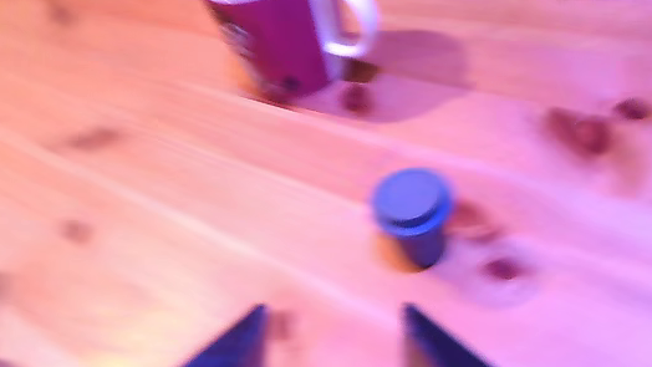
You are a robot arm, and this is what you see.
**What width must the gripper clear to close on the blue coffee capsule near column 412, row 200 in centimeters? Answer in a sentence.**
Side to side, the width of the blue coffee capsule near column 412, row 200 is about 3.9cm.

**Tell me the distance from the camera to the blue coffee capsule near column 412, row 200. Measure in centimeters. Answer in a sentence.**
The estimated depth of the blue coffee capsule near column 412, row 200 from the camera is 24.4cm.

